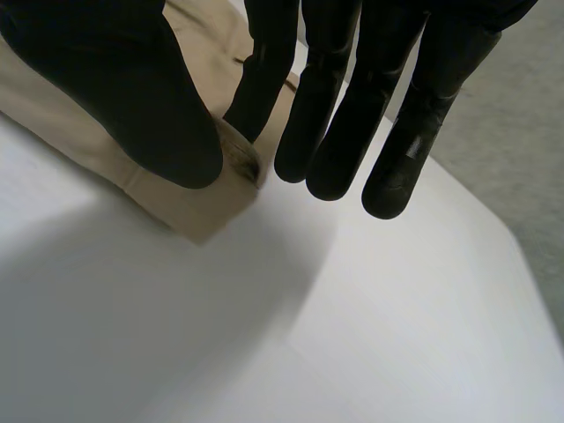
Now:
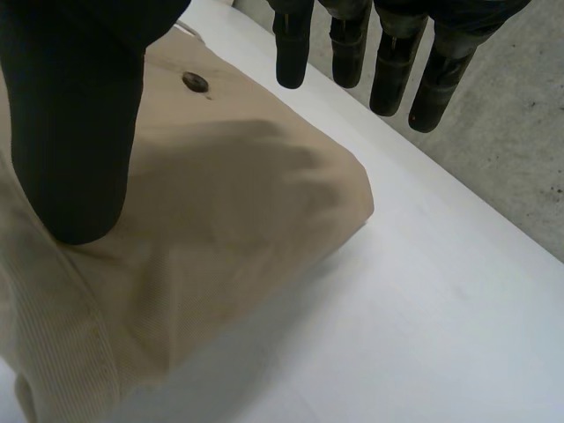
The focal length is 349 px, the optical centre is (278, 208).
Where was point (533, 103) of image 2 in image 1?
out of view
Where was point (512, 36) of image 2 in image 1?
out of view
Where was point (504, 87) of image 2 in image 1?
out of view
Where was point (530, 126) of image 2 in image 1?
out of view
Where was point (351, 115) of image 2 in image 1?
out of view
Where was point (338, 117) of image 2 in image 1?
out of view
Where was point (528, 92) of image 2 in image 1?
out of view
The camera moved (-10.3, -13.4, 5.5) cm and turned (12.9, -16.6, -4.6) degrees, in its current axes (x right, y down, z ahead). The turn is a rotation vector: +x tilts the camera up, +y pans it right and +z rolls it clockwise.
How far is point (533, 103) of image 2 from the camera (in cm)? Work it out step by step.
Match in image 1: out of view, so can't triangulate
Depth by eye ≈ 51.5 cm
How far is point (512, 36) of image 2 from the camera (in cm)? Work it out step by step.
Match in image 1: out of view, so can't triangulate
Depth by eye ≈ 51.8 cm
